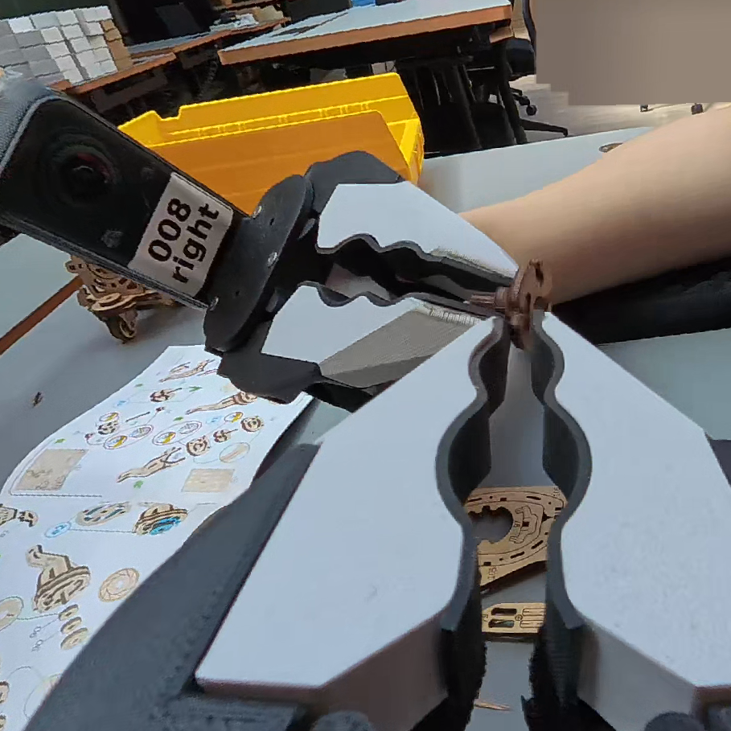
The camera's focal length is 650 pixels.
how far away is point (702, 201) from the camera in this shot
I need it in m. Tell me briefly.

Point (702, 201) sits about 0.347m away.

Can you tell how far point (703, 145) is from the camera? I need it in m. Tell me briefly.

Roughly 0.354m.

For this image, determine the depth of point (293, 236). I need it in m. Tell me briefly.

I'd say 0.243m.

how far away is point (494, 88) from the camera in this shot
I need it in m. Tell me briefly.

2.196m.

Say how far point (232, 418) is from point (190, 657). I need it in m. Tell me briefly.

0.316m or so.

